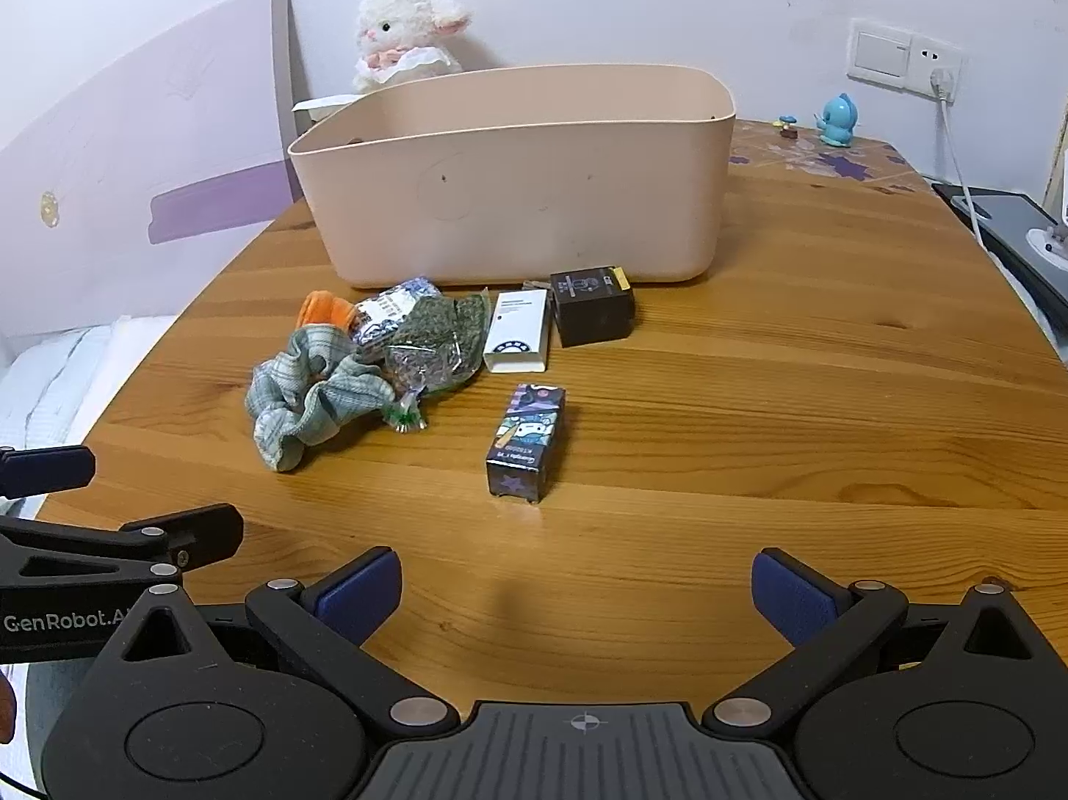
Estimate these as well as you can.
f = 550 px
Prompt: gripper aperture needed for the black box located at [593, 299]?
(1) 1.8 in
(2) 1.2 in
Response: (1) 1.8 in

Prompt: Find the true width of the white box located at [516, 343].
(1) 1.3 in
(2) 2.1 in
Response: (1) 1.3 in

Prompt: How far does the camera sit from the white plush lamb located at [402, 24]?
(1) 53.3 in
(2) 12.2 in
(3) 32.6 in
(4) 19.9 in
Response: (4) 19.9 in

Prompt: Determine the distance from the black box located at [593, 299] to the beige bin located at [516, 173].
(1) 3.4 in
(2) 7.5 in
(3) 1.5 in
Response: (1) 3.4 in

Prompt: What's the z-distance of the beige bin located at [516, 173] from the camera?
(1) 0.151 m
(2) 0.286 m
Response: (2) 0.286 m

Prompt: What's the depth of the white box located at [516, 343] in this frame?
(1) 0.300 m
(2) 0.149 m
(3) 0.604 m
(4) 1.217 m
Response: (1) 0.300 m

